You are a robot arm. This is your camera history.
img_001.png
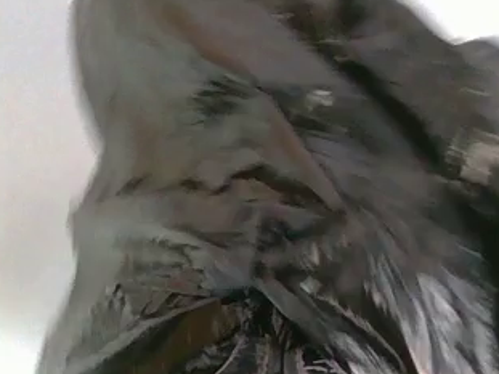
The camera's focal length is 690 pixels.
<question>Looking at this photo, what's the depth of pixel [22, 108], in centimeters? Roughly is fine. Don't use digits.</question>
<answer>forty-three centimetres</answer>
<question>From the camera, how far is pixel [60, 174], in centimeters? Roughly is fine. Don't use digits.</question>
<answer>forty-four centimetres</answer>
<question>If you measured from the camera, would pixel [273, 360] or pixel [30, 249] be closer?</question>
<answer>pixel [273, 360]</answer>
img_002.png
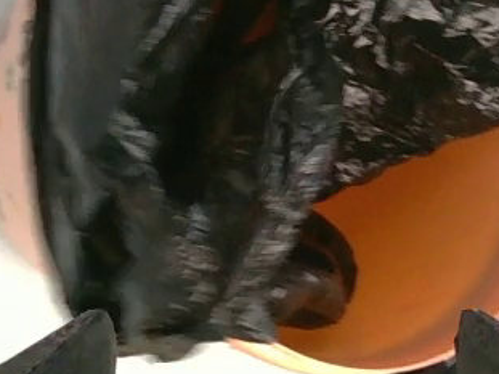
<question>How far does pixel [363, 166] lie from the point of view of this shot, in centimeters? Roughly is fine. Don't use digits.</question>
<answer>thirty-three centimetres</answer>
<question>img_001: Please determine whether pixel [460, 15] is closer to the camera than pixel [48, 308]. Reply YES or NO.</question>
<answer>NO</answer>
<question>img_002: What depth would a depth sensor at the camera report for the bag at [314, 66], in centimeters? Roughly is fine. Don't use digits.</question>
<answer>twenty-five centimetres</answer>
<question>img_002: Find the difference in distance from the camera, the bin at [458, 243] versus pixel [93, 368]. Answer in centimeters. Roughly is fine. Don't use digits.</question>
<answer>twenty centimetres</answer>
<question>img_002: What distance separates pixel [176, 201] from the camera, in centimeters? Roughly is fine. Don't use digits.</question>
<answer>twenty centimetres</answer>
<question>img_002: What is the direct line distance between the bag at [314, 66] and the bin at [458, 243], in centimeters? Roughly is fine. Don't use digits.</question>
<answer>thirteen centimetres</answer>
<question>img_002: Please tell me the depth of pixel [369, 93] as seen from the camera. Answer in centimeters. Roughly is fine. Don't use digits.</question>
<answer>thirty-one centimetres</answer>
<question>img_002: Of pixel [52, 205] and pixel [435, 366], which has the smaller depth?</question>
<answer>pixel [52, 205]</answer>
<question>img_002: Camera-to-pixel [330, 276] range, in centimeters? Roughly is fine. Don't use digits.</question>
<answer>twenty-six centimetres</answer>
